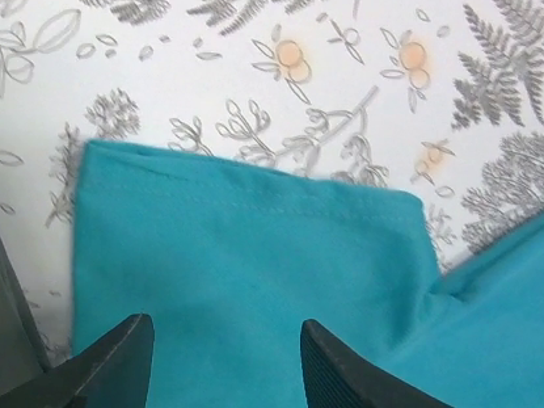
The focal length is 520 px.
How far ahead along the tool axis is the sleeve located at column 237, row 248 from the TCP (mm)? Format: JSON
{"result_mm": 53}
